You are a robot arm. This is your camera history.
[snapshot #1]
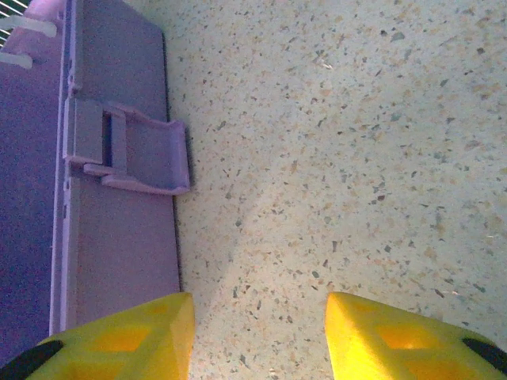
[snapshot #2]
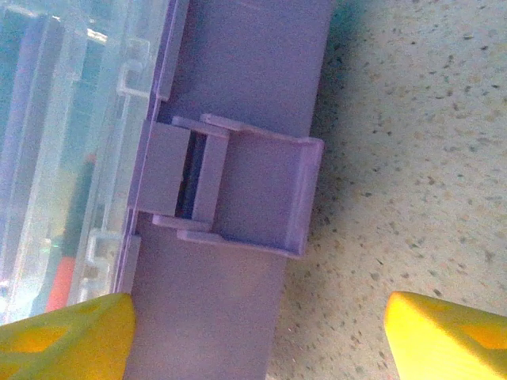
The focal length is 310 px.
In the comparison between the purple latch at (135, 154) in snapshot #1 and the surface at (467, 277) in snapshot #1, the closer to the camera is the surface at (467, 277) in snapshot #1.
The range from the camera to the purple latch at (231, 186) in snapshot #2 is 12.0cm.
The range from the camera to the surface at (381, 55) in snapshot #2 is 15.8cm.
